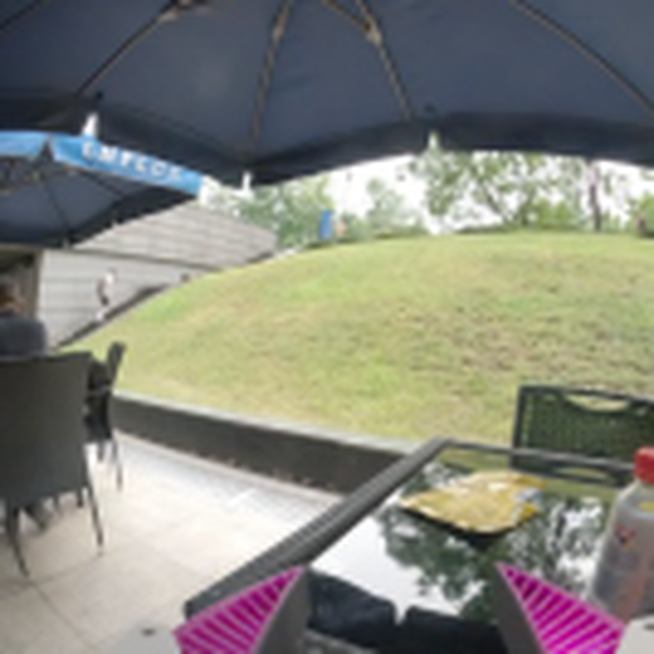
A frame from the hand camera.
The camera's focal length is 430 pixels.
### How far is point (104, 563) from where the picture was taken? Use feet. Format: JSON
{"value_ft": 4.8}

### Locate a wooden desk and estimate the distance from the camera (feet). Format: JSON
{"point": null, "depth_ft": null}

### Where in the image can you see a grassy slope? Format: JSON
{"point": [480, 339]}

### Locate a wicker chair with one point. Format: JSON
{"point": [592, 417]}

